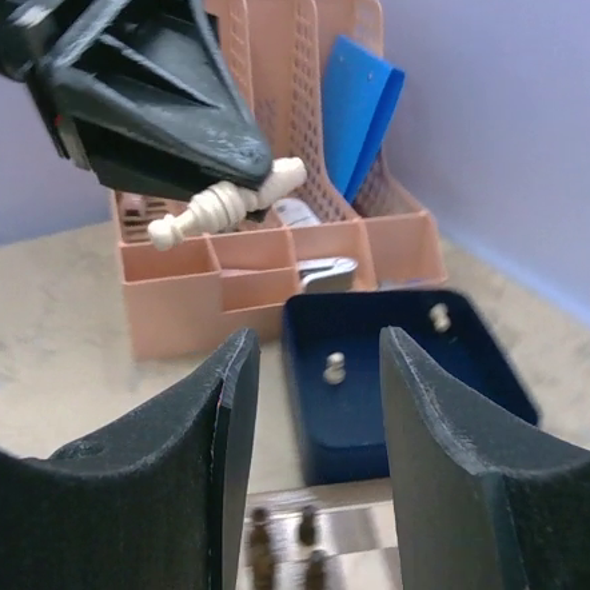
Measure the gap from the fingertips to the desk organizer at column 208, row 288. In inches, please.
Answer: ~15.1 in.
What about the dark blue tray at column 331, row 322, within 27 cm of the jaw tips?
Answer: No.
